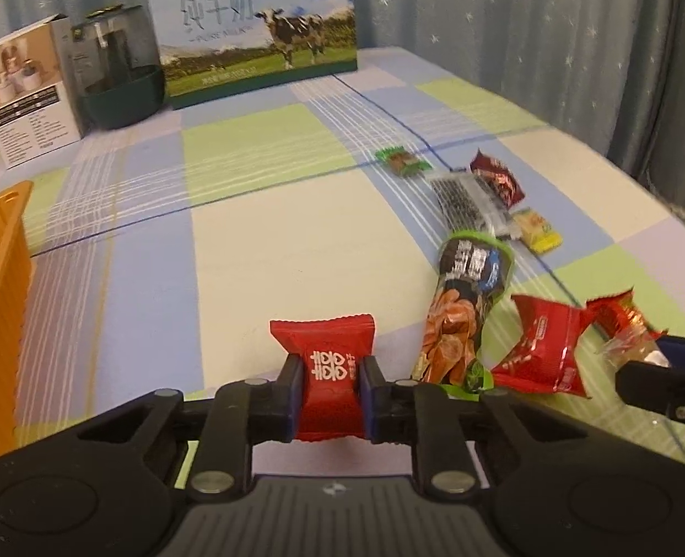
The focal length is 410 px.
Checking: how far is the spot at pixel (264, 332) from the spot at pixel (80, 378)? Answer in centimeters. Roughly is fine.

12 centimeters

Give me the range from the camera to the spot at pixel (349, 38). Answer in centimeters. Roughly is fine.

51 centimeters

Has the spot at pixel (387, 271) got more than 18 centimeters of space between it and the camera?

Yes

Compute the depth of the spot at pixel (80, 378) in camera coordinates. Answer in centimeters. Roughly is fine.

20 centimeters

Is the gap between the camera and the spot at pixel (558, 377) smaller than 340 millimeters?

Yes

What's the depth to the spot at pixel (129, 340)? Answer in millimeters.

220 millimeters

